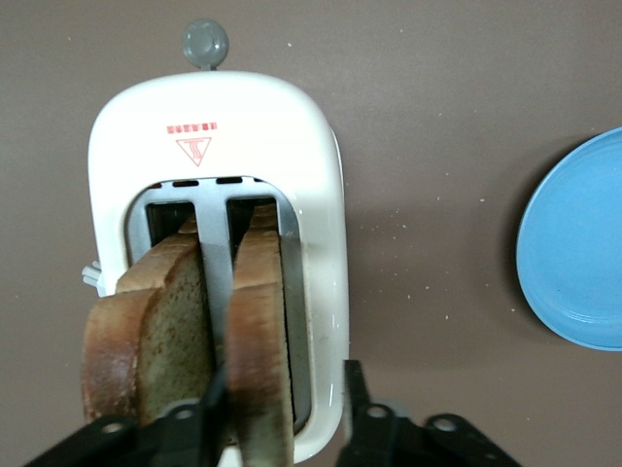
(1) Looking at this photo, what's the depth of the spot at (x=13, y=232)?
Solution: 360 mm
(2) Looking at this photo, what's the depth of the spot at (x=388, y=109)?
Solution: 324 mm
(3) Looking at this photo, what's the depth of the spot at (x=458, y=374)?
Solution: 373 mm
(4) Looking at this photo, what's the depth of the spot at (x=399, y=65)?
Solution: 317 mm
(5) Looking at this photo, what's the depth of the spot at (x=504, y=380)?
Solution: 373 mm
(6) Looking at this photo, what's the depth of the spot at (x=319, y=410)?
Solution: 205 mm
